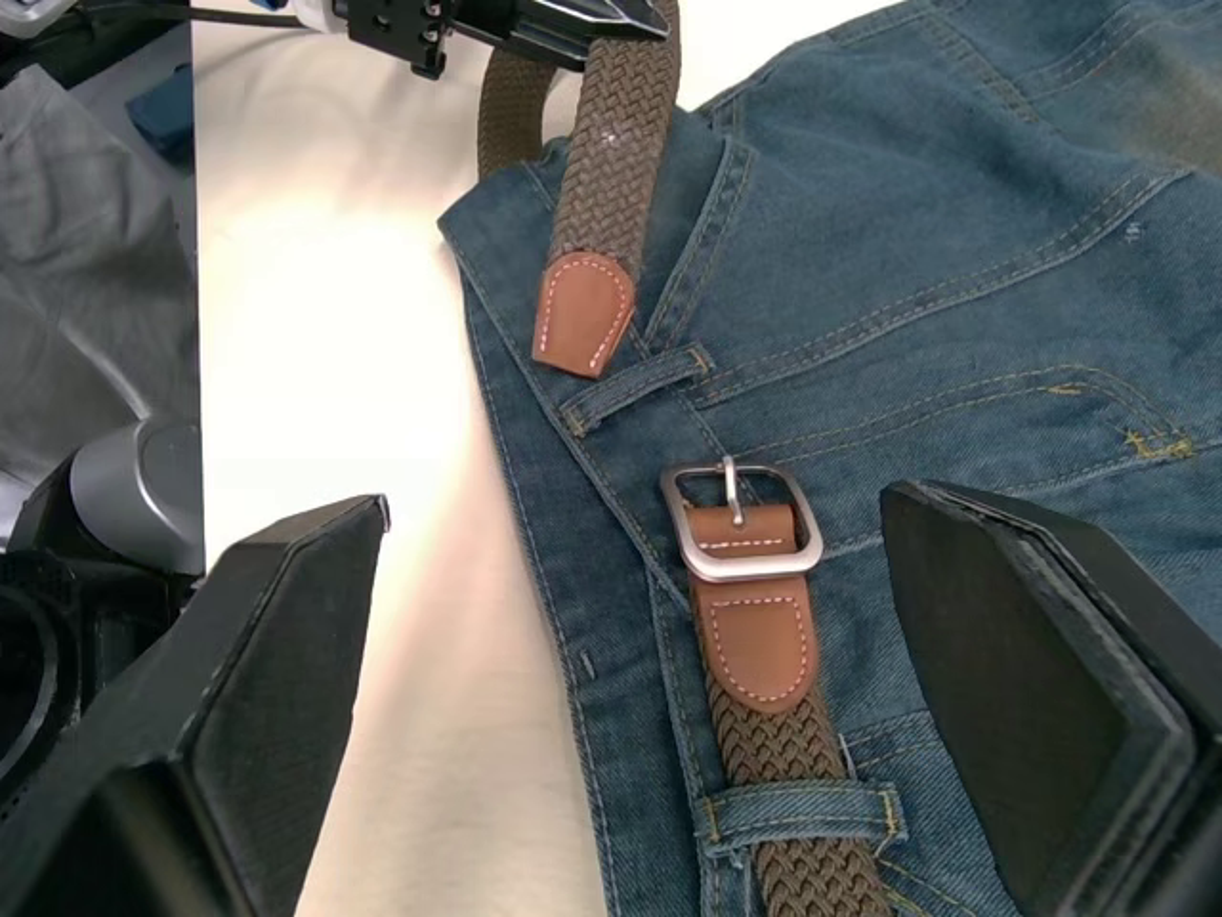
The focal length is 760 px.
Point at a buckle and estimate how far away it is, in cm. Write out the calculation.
Pixel: (743, 522)
Edge pixels: (678, 531), (810, 507)
Span in pixels = √((810 − 678)² + (531 − 507)²) = 134 px
Actual span ≈ 3.8 cm
Depth = focal length × actual span ÷ span in pixels = 760 × 3.8 ÷ 134 = 21.6 cm
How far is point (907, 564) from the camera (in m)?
0.096
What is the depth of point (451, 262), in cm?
30.0
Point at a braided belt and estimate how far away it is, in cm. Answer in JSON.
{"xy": [606, 134], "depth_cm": 23.7}
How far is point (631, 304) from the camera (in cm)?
23.6
